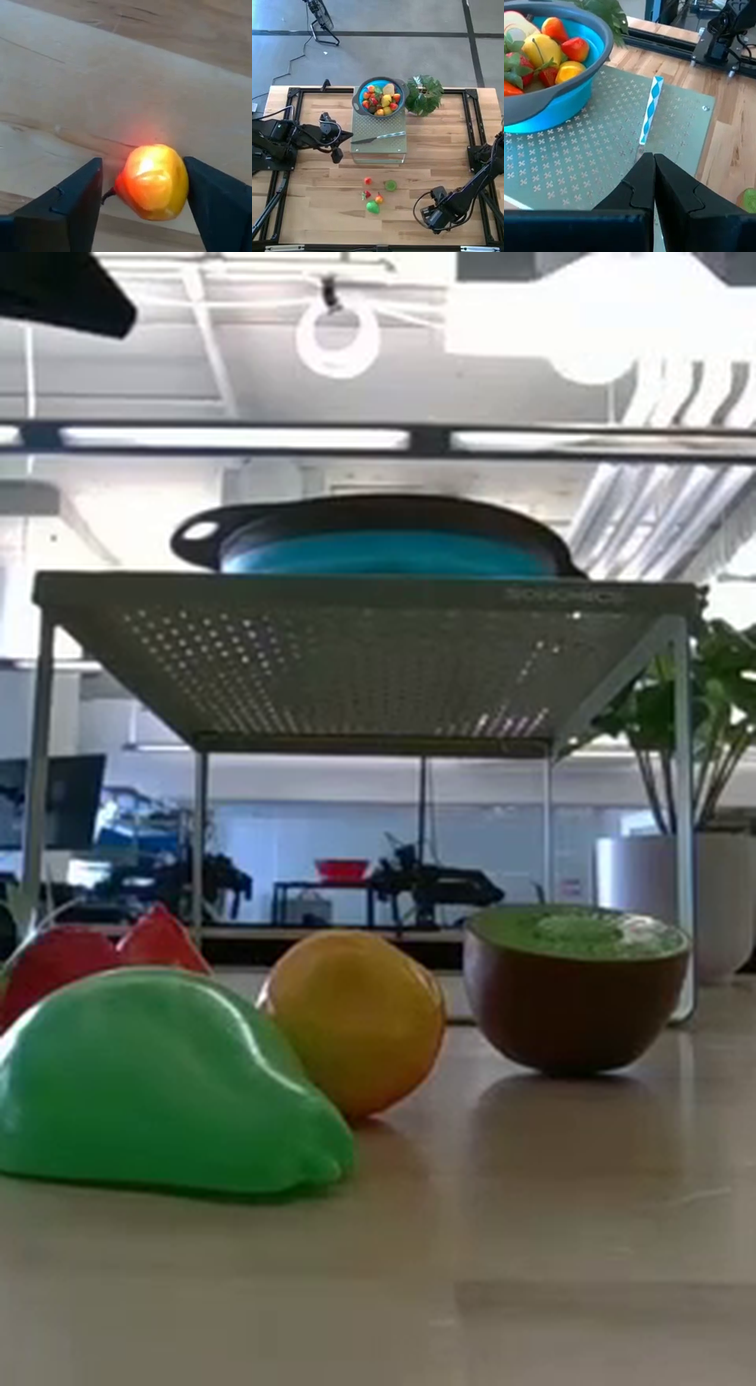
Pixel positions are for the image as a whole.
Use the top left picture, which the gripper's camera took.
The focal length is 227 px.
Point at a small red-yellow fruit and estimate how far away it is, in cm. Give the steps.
Position in the image: (152, 180)
Endpoints: (138, 215), (172, 148)
Apparent size = sqrt((172 - 138)^2 + (215 - 148)^2) = 75 px
True size: about 2.8 cm
Distance = focal length * true size / apparent size = 227 * 2.8 / 75 = 8.5 cm
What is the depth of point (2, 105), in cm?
9.5
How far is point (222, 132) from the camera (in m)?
0.099
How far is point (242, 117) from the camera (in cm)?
9.7
